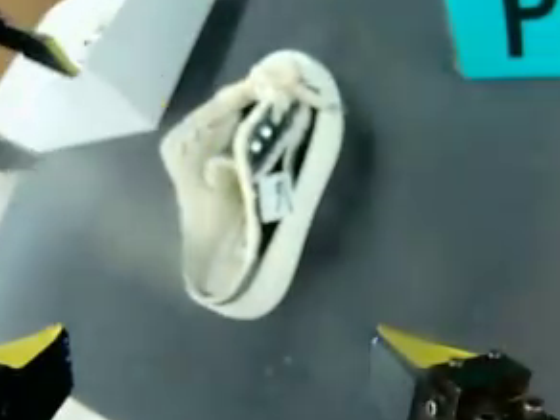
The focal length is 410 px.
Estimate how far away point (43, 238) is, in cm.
59.0
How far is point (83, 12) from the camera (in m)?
0.75
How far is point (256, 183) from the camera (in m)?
0.30
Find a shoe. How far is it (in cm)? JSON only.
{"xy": [250, 160], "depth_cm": 30.1}
